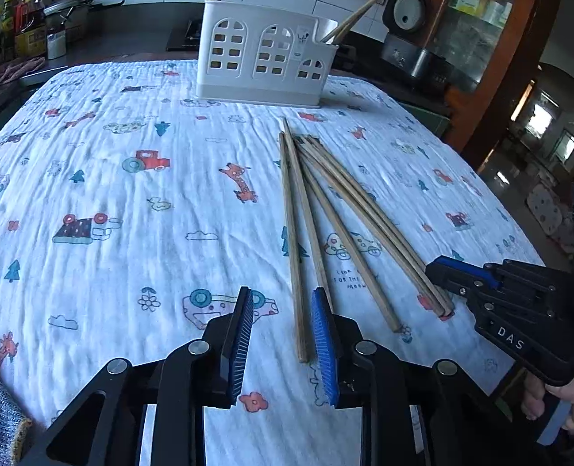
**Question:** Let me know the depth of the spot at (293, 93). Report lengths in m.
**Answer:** 0.358 meters

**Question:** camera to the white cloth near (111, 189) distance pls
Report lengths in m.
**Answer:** 0.187 meters

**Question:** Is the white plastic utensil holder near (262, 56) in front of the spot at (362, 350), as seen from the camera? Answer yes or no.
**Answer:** No

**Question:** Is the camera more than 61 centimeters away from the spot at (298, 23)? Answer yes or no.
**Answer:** No

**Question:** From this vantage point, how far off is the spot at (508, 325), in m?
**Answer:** 0.113 meters

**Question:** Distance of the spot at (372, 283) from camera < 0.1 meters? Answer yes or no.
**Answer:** No

